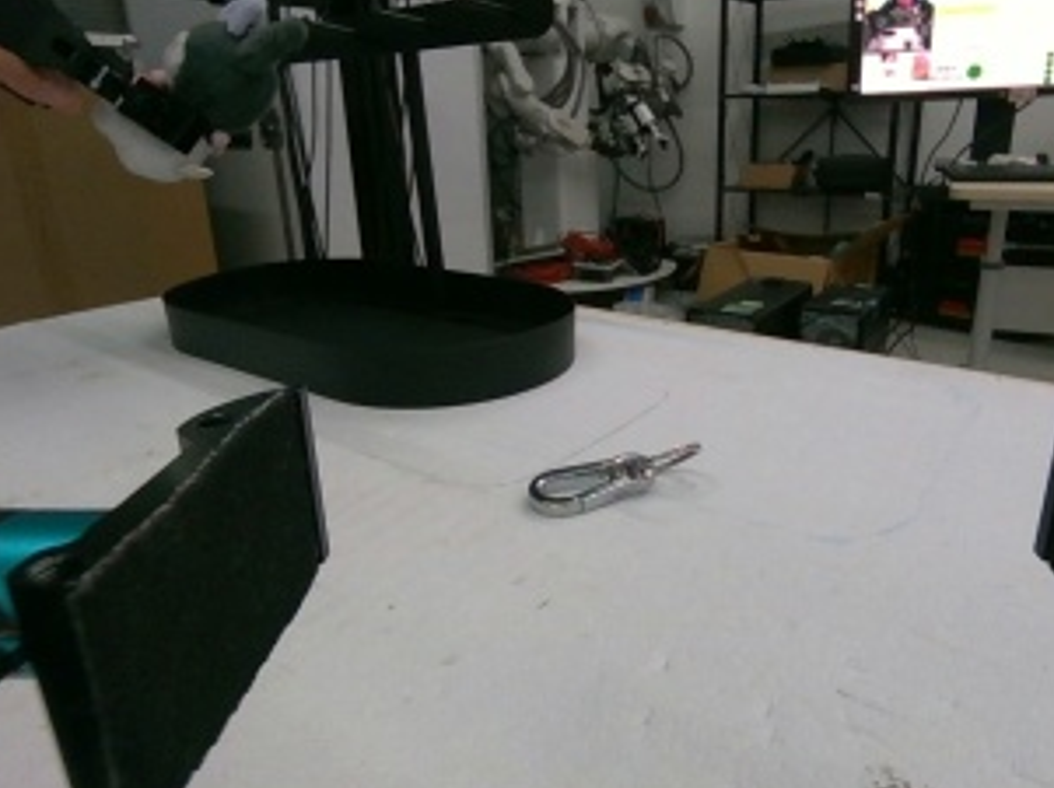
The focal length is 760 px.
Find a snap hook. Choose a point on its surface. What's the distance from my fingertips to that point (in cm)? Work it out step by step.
Where the fingertips would meet: pixel (658, 442), depth: about 11.2 cm
Snap hook: pixel (611, 478), depth: about 28.6 cm
Ahead = object depth - fingertip depth = 28.6 - 11.2 = 17.4 cm
Right of the fingertips: about -0.4 cm
Down from the fingertips: about 2.6 cm
Distance = sqrt(ahead^2 + right^2 + down^2) = sqrt(17.4^2 + (-0.4)^2 + 2.6^2) = 17.6 cm
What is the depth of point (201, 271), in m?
2.016
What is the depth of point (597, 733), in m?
0.177
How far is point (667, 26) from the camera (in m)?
3.274
